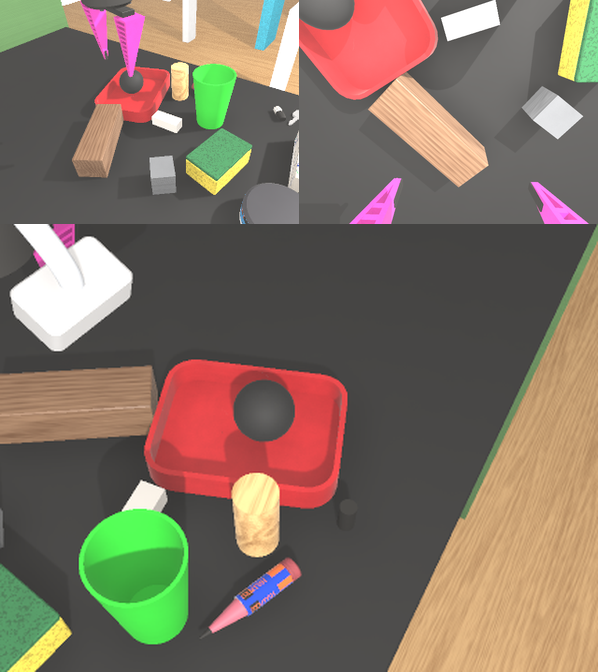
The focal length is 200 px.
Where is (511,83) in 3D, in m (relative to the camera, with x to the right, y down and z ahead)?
(0.077, -0.035, 0.238)

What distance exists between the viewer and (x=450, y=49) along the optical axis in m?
0.23

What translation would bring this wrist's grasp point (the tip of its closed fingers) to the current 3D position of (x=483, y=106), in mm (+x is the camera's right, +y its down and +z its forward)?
(36, -42, 154)

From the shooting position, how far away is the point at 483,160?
229 millimetres

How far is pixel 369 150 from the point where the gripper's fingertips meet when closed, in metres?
0.22

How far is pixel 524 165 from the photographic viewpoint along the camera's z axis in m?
0.28

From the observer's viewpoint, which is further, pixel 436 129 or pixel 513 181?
pixel 513 181

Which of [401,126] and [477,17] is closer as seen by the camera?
[477,17]

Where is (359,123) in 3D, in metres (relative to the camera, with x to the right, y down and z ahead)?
(-0.121, 0.016, 0.267)

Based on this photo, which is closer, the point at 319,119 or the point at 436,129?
the point at 436,129

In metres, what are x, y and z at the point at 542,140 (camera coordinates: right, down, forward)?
(0.126, 0.039, 0.264)

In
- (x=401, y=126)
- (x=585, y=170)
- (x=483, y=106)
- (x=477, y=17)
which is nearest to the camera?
(x=477, y=17)

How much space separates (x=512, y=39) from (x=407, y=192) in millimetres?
263

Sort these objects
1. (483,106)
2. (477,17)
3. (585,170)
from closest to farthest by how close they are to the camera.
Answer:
(477,17), (483,106), (585,170)

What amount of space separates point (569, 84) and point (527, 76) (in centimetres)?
5.1

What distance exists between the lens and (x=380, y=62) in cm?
23.3

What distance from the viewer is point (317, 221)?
339mm

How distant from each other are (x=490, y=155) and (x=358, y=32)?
22.8cm

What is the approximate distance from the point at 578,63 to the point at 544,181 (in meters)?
0.18

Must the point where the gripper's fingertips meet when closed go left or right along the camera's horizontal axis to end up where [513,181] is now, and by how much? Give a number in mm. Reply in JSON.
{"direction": "right", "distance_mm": 89}

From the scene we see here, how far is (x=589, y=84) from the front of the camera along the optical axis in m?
0.23

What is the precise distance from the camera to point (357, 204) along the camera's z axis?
1.053 feet

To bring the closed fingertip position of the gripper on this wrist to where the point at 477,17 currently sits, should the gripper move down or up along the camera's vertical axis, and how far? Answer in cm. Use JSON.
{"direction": "up", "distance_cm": 13.0}

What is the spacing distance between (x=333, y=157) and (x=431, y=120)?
7.06 inches

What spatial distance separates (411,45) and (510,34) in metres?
0.11

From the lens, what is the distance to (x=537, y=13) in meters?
0.21

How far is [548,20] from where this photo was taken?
212 millimetres
